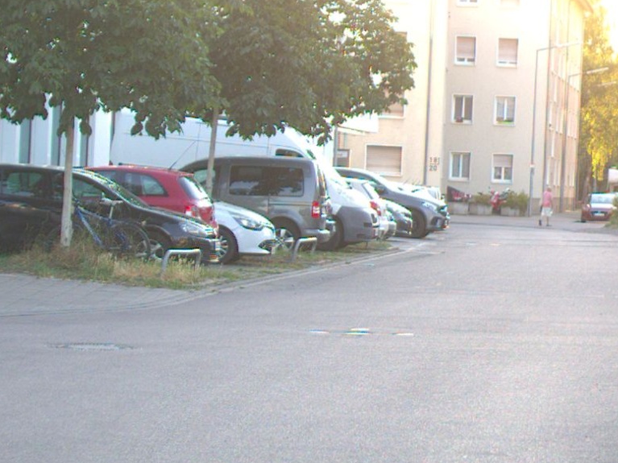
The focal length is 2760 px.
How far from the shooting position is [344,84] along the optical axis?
48.3m

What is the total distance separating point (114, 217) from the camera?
38696mm

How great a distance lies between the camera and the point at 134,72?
37.0m

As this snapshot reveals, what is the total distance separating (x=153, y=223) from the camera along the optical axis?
3833cm

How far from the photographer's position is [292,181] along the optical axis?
164ft

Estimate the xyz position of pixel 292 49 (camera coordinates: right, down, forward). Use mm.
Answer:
(-286, -3058, 46625)

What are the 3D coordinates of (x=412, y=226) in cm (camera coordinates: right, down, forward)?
(225, -10, 6025)

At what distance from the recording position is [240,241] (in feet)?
133

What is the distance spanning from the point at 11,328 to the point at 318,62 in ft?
63.8

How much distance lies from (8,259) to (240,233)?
18.8ft

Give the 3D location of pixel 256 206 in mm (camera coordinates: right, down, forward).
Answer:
(-859, -403, 45445)

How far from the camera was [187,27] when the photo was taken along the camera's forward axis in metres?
37.2

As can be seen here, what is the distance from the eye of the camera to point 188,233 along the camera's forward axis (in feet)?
131

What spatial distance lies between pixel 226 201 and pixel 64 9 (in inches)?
289

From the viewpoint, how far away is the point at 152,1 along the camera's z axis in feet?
125
